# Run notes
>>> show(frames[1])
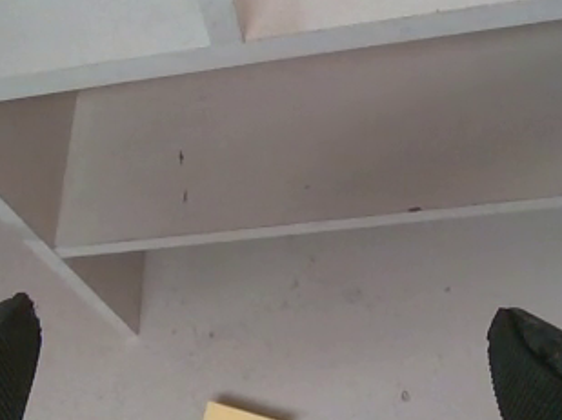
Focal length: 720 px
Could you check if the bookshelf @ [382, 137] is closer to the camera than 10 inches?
no
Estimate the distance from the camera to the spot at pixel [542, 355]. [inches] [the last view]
~5 inches
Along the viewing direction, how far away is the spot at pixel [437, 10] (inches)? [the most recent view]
~9 inches
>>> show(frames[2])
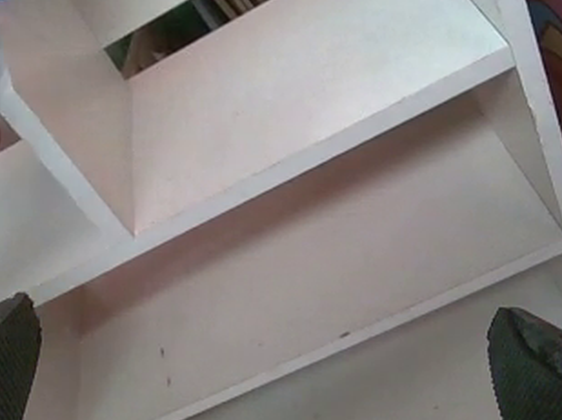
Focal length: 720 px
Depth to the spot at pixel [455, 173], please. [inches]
~17 inches
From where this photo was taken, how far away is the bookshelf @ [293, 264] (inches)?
~18 inches
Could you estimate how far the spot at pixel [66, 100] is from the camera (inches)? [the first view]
~16 inches
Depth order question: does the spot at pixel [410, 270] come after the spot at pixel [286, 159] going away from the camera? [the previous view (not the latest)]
yes
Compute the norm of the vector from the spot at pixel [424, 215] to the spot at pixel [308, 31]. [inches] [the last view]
~5 inches
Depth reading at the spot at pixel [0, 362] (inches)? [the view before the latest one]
~5 inches
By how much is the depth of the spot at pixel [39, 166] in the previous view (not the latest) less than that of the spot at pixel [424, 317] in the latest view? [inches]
7 inches
